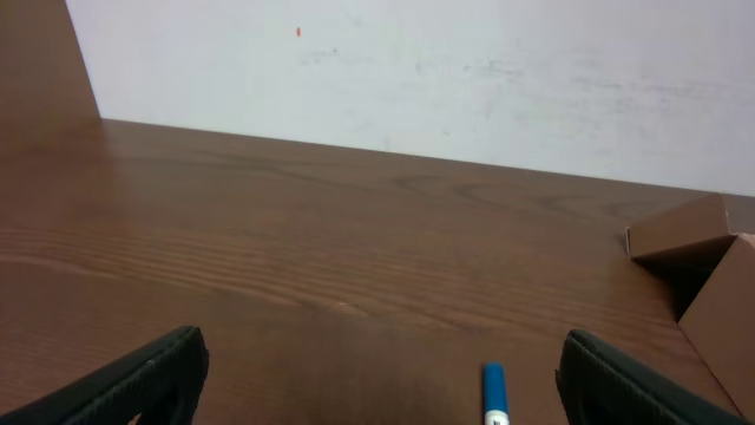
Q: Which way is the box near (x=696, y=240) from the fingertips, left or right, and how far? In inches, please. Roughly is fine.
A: right 11 in
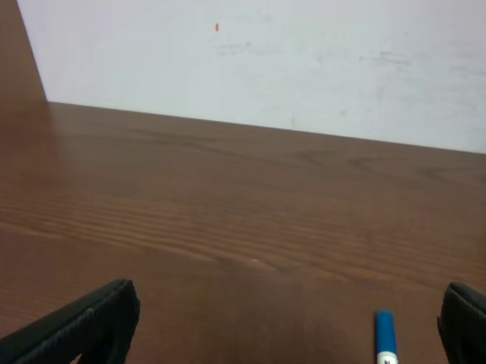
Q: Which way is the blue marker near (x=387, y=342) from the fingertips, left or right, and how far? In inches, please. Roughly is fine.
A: right 3 in
